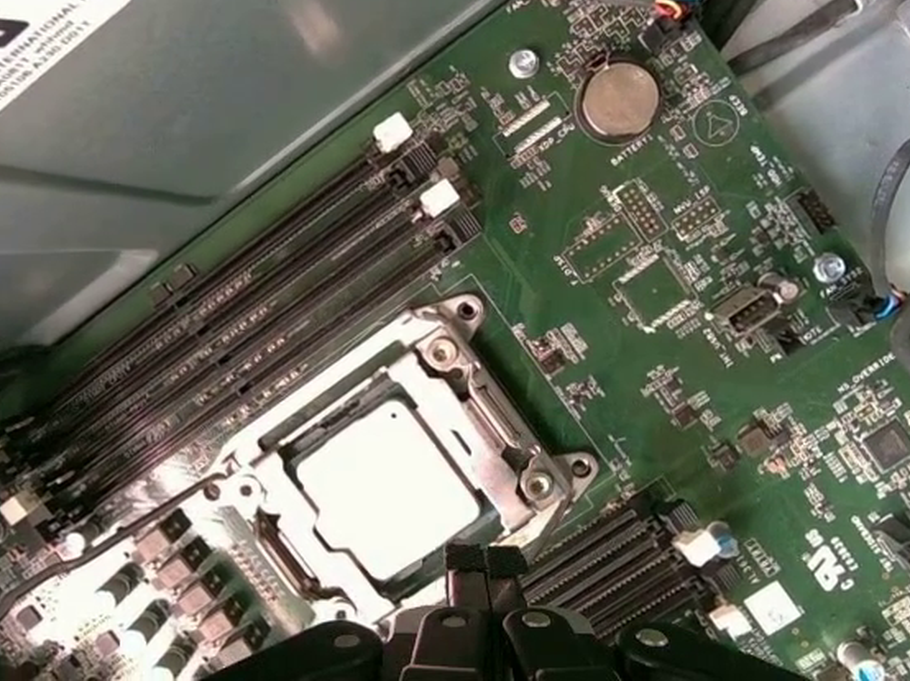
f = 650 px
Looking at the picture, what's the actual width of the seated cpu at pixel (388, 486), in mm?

43 millimeters.

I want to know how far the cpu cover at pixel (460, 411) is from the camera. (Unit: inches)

7.1 inches.

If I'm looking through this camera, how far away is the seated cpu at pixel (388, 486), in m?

0.183 meters.

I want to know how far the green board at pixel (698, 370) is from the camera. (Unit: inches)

7.2 inches.

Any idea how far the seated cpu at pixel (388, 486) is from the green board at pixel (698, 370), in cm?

9.4 centimeters.

